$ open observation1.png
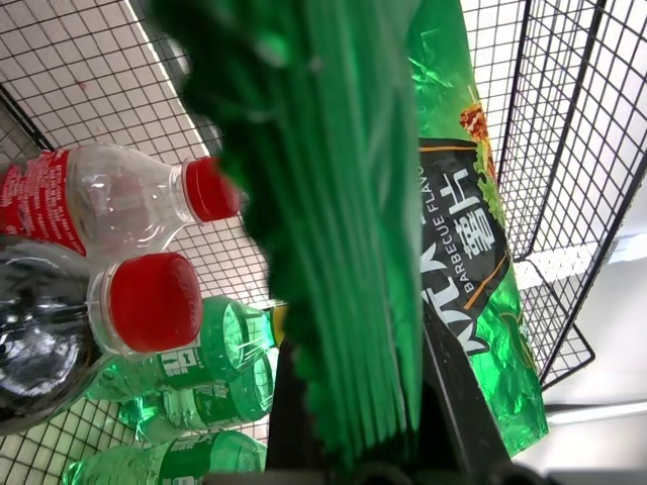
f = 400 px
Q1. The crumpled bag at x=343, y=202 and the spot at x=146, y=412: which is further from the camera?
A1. spot at x=146, y=412

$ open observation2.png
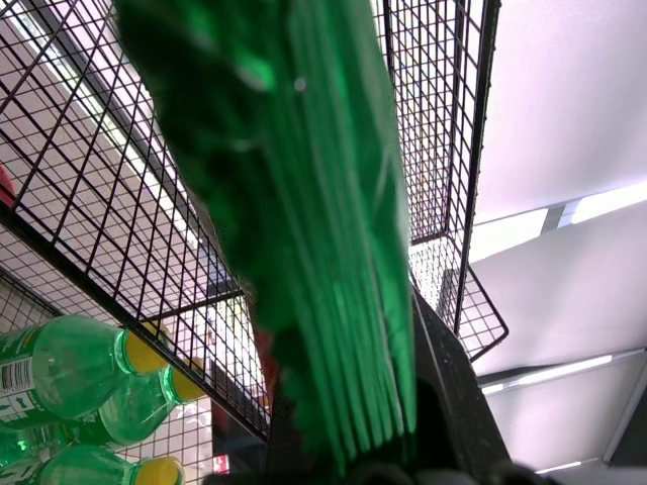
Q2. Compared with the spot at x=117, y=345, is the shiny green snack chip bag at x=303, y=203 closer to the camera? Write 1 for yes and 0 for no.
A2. 1

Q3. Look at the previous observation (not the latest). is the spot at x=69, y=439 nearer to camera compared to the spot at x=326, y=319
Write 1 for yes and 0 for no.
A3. 0

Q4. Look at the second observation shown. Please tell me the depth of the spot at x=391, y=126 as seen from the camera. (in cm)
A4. 5.4

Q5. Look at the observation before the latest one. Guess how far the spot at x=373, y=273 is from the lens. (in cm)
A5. 6.2

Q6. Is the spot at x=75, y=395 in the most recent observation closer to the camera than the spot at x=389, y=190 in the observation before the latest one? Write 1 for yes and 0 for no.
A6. 0

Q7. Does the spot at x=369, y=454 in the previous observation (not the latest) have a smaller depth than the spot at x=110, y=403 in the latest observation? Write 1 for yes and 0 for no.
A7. 1

